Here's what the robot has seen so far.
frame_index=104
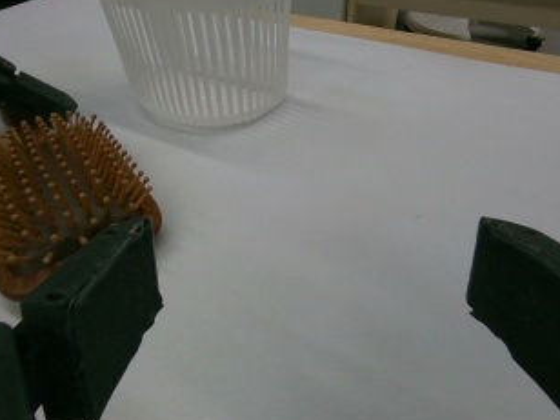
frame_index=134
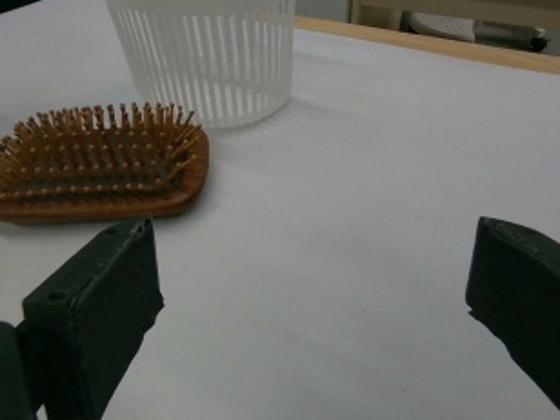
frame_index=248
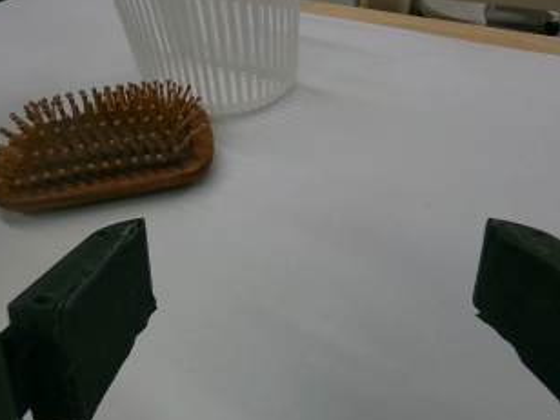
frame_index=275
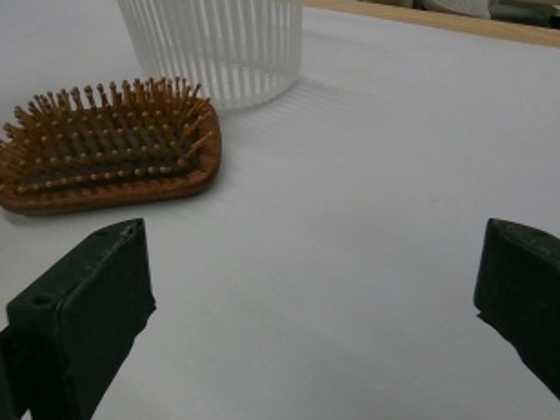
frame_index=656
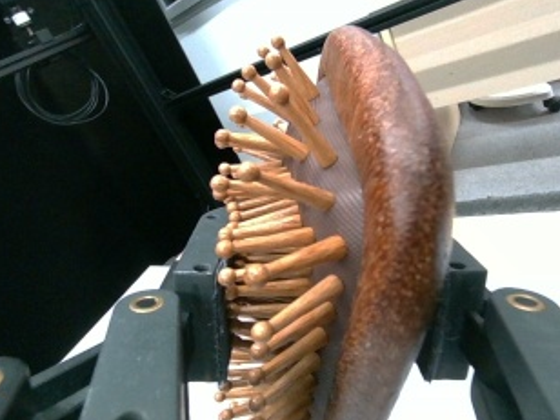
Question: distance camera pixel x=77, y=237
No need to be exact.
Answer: Roughly 126 cm.

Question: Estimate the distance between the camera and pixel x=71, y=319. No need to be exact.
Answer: Roughly 124 cm.

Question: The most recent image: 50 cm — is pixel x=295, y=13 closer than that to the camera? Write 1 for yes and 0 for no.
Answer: 0

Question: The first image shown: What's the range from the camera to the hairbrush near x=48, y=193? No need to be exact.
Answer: Roughly 20 cm.

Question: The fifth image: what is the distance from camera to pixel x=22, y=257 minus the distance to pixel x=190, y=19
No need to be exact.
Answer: Roughly -29 cm.

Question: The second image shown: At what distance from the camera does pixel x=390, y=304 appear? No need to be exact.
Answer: Roughly 18 cm.

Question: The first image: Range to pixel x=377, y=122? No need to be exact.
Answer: Roughly 29 cm.

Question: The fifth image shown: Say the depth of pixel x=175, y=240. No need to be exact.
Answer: Roughly 154 cm.

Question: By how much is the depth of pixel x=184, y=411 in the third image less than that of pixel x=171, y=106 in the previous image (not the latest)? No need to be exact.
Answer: 10 cm.

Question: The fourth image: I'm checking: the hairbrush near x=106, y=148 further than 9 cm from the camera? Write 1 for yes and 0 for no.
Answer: 1

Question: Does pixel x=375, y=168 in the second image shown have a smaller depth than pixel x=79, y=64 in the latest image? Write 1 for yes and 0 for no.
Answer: 1

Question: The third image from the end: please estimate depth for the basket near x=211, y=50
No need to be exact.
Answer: Roughly 25 cm.

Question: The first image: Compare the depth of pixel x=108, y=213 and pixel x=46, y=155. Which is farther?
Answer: Pixel x=46, y=155.

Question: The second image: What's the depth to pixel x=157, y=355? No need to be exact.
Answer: Roughly 17 cm.

